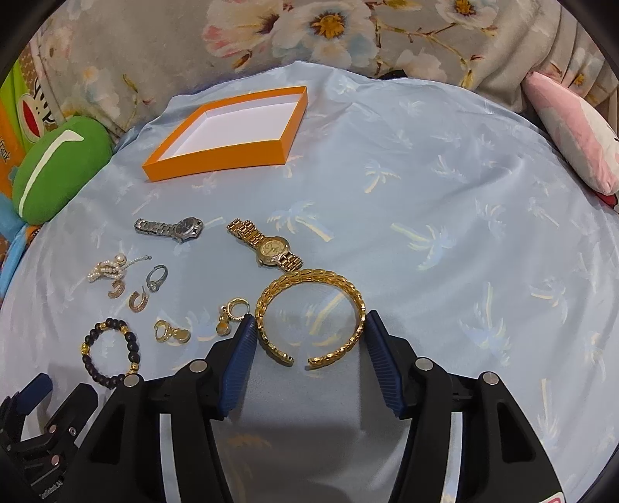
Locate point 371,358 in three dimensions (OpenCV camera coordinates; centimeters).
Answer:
(2.8, 4.6, 10.4)

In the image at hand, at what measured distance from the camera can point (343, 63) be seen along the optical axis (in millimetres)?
385

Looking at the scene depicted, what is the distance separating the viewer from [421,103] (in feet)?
1.006

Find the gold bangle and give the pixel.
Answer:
(312, 315)

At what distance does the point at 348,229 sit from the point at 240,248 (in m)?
0.080

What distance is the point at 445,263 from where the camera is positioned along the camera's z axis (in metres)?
0.143

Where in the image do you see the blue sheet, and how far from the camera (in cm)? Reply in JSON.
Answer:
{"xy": [445, 194], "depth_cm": 18.9}

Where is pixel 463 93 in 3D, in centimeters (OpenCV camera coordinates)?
(34.4, -37.8, 35.9)

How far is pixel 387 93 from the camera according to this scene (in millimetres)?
330

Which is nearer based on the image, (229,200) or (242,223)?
(242,223)

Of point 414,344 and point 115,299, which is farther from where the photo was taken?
point 115,299

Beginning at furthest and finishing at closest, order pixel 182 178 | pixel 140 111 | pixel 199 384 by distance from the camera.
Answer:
pixel 140 111 → pixel 182 178 → pixel 199 384

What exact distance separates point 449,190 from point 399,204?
6.2cm

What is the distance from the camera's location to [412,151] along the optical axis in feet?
0.800

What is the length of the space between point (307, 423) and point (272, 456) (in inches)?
0.98

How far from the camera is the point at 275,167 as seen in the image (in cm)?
23.9

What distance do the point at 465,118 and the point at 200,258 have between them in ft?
1.490

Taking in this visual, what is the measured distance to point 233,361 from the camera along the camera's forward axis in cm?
8.0

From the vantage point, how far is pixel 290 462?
0.081 metres
